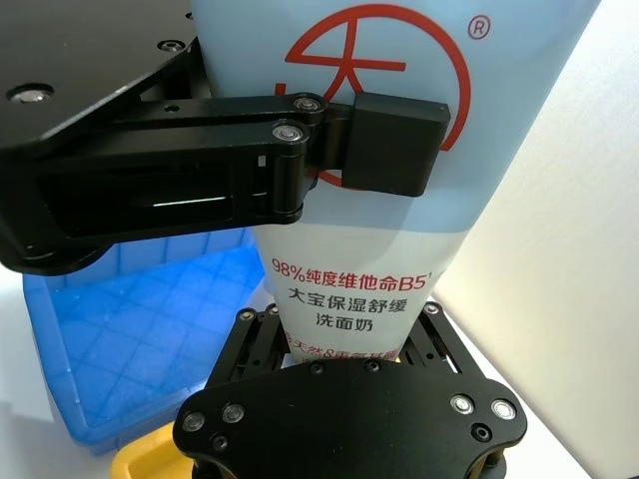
Between the point at (568,96) and the point at (435,82), the one lying at greater depth is the point at (568,96).
Seen from the camera, the point at (21,427) lies at a depth of 11.5 inches.
A string stretched from the point at (21,427) to the point at (435,82) would measure 14.6 inches.
The range from the camera to the point at (359,164) is 3.1 inches.
The range from the camera to the point at (169,314) is 15.3 inches.
The point at (79,38) appears at a camera distance of 3.0 inches.
Measured point to point, the point at (246,429) and the point at (169,314) are 12.3 inches apart.
